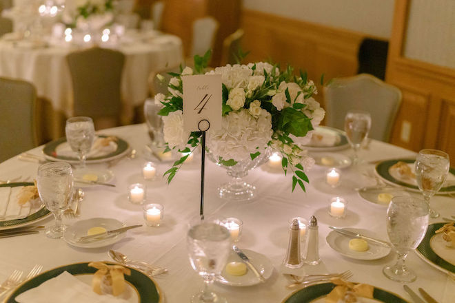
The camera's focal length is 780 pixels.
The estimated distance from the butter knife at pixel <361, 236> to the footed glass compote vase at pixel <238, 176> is 0.42m.
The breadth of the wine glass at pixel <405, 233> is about 0.08m.
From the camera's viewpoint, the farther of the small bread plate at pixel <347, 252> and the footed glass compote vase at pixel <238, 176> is the footed glass compote vase.
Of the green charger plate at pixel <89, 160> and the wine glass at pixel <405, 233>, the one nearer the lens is the wine glass.
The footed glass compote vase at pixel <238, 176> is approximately 0.18m in width.
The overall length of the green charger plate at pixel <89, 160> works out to 0.26m.
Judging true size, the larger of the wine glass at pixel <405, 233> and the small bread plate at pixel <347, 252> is the wine glass.
